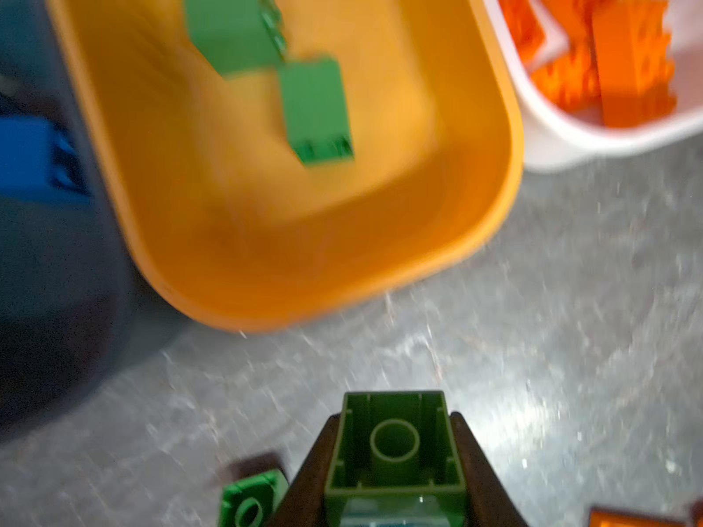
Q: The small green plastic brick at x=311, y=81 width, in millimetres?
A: 31 millimetres.
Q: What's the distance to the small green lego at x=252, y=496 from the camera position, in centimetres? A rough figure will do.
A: 16 centimetres.
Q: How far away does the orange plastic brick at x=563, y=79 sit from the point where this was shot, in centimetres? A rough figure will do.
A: 18 centimetres.
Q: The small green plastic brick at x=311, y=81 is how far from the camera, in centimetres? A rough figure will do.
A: 15 centimetres.
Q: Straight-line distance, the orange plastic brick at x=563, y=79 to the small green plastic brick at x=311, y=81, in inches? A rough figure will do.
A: 6 inches.
